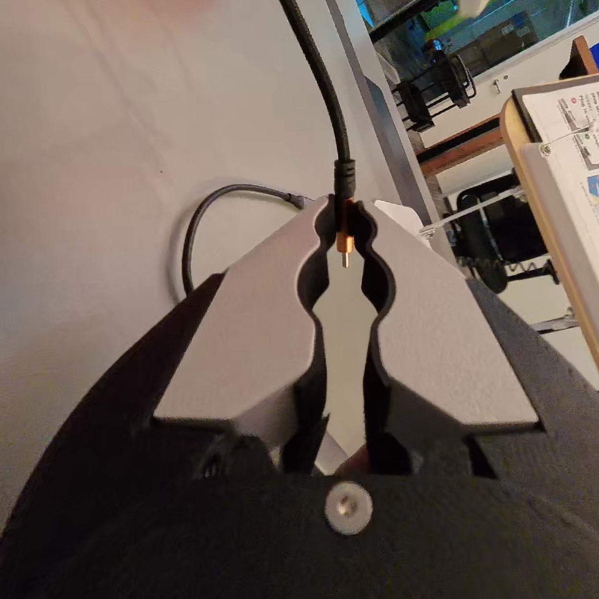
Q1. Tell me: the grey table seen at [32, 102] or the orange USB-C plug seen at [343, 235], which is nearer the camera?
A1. orange USB-C plug

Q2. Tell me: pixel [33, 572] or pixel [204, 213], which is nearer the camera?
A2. pixel [33, 572]

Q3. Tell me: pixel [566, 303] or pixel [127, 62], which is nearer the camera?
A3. pixel [127, 62]

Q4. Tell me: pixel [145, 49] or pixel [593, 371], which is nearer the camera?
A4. pixel [145, 49]

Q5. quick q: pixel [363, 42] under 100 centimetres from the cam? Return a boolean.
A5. True

